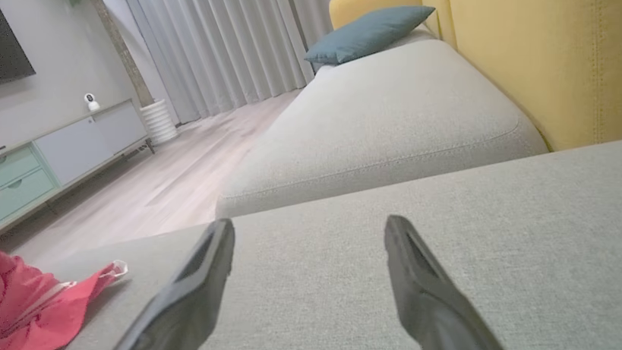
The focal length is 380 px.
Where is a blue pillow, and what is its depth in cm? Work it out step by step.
Pixel: (355, 41)
Endpoints: (314, 62), (424, 6)
Apparent size = √((424 - 314)² + (62 - 6)²) = 123 px
True size ≈ 53.0 cm
Distance from the camera = focal length × true size / apparent size = 380 × 53.0 / 123 = 163.7 cm
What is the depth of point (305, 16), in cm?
353.4
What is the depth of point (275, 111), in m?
3.135
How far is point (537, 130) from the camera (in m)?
0.580
